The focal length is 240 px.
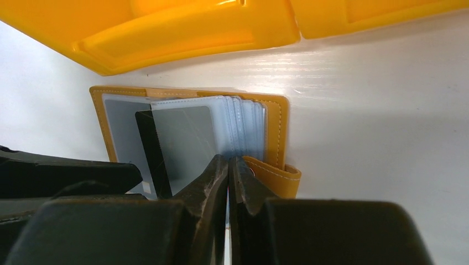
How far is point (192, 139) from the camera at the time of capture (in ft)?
0.522

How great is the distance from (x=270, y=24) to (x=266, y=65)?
0.155 feet

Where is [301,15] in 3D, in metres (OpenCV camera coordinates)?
(0.023, -0.038, 0.078)

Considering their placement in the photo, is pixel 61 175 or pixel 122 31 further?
pixel 61 175

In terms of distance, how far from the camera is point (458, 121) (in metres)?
0.103

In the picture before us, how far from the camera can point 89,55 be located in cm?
12.5

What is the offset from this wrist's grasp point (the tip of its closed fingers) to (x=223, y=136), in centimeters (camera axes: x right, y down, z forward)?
(-0.3, -1.5, 0.0)

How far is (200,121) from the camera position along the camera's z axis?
153 millimetres

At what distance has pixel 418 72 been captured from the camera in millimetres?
103

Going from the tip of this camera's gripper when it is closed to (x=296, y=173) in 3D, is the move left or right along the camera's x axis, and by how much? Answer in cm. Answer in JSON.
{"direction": "right", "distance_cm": 4.1}

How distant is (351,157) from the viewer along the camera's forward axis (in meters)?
0.128

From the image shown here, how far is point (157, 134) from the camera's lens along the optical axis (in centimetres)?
17.2

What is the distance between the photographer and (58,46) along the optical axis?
0.118 meters

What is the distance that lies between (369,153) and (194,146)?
4.10 inches

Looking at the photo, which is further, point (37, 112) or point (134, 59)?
point (37, 112)

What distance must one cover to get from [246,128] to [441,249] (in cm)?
12.1

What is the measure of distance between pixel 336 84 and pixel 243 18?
6.1cm

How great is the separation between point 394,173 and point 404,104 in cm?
3.6

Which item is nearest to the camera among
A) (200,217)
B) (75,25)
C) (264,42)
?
(200,217)

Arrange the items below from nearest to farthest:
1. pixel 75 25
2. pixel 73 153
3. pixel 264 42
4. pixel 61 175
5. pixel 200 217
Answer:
pixel 200 217 → pixel 264 42 → pixel 75 25 → pixel 61 175 → pixel 73 153

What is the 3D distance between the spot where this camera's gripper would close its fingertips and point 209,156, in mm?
16

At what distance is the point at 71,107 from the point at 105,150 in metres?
0.052

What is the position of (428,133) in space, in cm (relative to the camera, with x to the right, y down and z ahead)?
(9.1, 0.1, 10.9)

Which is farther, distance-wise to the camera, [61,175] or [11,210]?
[61,175]

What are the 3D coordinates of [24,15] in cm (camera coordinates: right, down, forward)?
(-9.1, -5.1, 10.4)

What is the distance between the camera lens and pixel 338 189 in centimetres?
13.8

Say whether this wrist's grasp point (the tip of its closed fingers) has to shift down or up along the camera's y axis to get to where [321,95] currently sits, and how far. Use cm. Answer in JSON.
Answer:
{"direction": "up", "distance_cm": 3.7}
